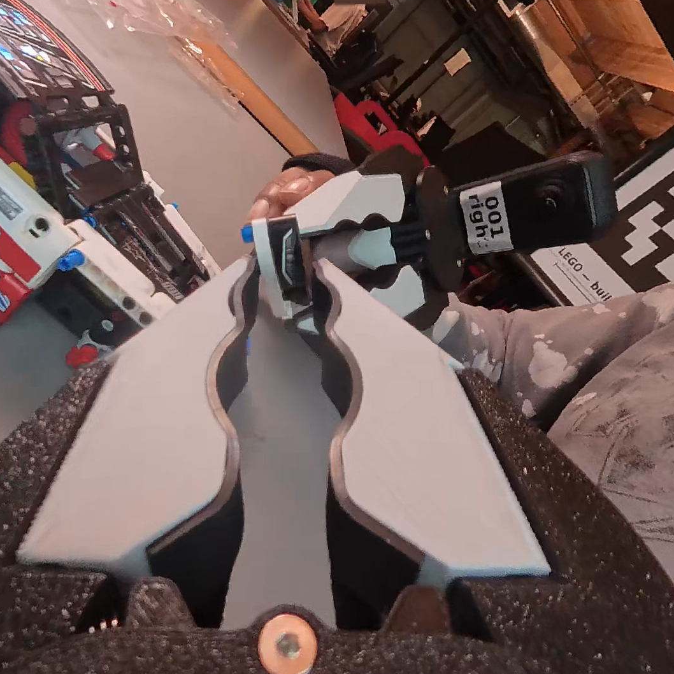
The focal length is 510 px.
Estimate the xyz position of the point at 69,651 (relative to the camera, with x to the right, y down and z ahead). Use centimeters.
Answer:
(-2.7, 3.1, 5.0)

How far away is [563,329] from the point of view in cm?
46.5

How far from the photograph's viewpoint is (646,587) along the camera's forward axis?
67 millimetres

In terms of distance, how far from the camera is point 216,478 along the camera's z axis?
0.073m

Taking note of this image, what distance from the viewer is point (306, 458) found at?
0.978 ft

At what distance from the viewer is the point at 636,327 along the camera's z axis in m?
0.424

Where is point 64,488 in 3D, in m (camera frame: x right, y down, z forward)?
(-0.039, 0.021, 0.070)

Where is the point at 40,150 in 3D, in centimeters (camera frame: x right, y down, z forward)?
(-10.4, -6.5, 16.5)

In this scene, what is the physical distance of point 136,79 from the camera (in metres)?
0.439

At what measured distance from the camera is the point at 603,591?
0.066m

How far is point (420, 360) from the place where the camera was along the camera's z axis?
0.099 meters

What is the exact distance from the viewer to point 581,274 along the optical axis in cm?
76.7
